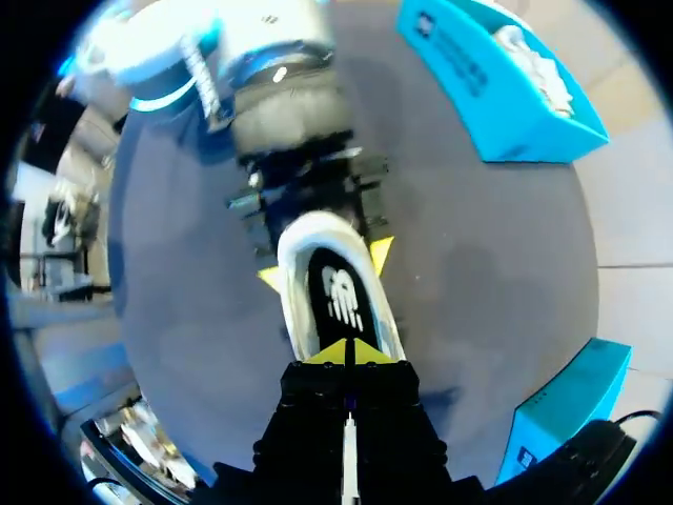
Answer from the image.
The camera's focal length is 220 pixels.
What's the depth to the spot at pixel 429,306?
Roughly 23.6 cm
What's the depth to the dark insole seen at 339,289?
Roughly 19.1 cm
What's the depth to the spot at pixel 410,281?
Roughly 23.6 cm
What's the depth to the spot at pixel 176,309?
Roughly 22.0 cm
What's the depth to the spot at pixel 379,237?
Roughly 18.5 cm
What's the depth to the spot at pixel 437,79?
Roughly 25.4 cm
